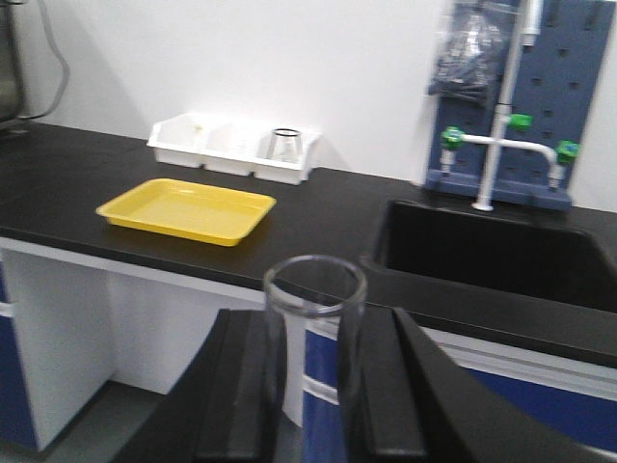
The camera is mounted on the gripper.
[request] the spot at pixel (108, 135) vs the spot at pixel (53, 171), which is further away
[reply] the spot at pixel (108, 135)
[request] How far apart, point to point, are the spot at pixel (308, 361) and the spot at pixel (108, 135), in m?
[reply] around 1.77 m
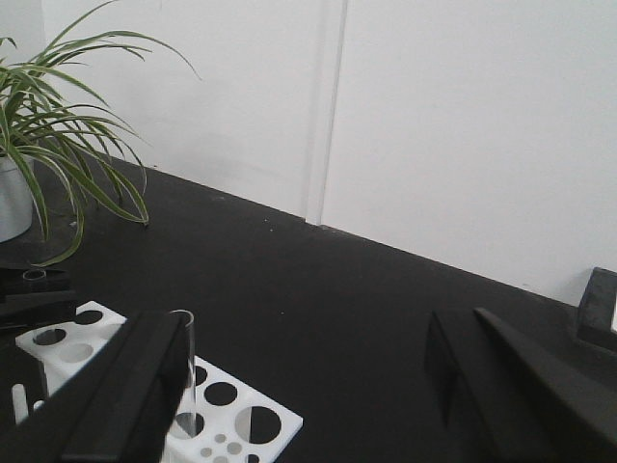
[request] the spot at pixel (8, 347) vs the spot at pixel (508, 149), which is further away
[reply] the spot at pixel (508, 149)
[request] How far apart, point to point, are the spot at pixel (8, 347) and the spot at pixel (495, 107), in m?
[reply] around 0.67 m
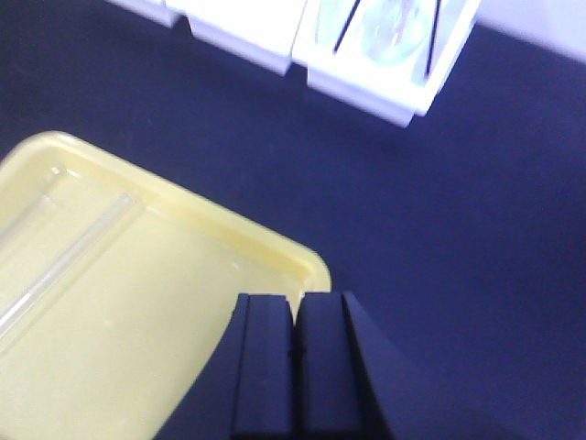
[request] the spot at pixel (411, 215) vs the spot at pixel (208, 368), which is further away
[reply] the spot at pixel (411, 215)
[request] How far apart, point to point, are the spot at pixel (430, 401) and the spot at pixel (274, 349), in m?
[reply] around 0.03 m
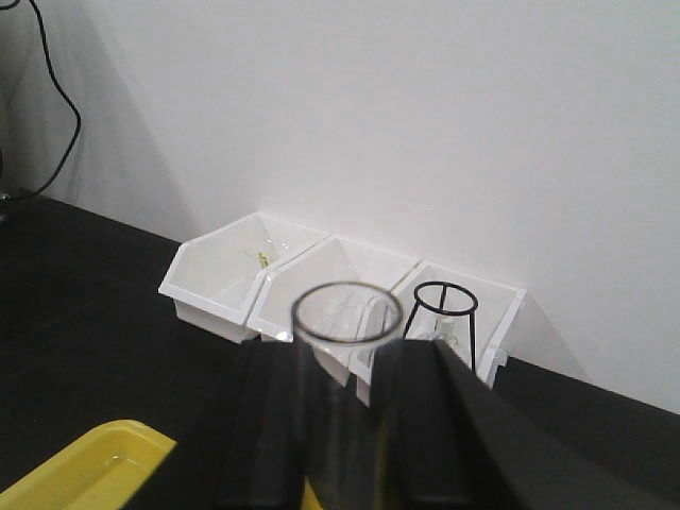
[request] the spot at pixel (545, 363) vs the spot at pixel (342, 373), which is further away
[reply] the spot at pixel (545, 363)
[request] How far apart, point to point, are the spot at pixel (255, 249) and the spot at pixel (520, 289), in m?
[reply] around 0.45 m
